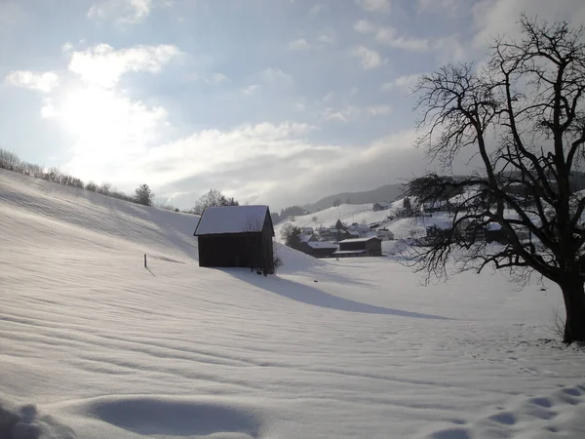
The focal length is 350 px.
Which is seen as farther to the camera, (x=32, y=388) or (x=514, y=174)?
(x=514, y=174)

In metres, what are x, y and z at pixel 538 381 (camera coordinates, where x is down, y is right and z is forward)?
(2.33, 3.53, 4.99)

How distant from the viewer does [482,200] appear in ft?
27.9

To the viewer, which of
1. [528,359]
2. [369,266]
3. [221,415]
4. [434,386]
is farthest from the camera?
[369,266]

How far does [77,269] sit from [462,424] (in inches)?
620

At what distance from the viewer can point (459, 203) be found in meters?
9.09

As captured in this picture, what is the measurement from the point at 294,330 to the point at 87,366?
5098 mm

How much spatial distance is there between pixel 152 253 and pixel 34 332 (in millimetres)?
35531

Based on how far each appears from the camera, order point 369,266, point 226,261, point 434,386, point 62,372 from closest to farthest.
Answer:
point 62,372 → point 434,386 → point 226,261 → point 369,266

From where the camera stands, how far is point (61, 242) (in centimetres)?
2844

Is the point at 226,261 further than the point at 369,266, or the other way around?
the point at 369,266

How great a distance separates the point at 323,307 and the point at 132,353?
497 inches

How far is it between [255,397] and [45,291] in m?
7.76

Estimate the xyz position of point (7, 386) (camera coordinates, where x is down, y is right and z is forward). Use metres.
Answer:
(1.41, -2.41, 2.93)

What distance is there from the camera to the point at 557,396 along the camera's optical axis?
14.5 ft

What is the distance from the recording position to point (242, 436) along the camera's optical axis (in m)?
2.68

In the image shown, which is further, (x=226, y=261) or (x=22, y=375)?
(x=226, y=261)

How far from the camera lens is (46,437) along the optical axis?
2311 mm

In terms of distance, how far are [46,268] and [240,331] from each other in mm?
10423

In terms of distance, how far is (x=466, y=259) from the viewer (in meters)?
9.66

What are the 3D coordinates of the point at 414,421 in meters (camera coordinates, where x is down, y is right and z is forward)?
(1.89, 1.14, 3.24)

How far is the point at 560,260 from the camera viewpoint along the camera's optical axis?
8.05 meters

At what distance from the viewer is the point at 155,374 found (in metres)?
3.78
